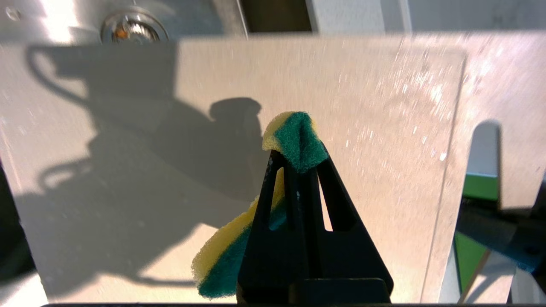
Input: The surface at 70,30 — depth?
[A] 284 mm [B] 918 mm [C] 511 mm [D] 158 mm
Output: C
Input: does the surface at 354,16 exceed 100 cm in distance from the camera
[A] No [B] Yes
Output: A
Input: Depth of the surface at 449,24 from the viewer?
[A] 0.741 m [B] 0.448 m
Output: B
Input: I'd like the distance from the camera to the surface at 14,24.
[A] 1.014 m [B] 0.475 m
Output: B
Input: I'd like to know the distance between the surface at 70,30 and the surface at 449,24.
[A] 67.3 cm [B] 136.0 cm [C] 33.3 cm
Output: A
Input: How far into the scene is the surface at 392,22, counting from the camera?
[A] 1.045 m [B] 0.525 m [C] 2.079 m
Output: B
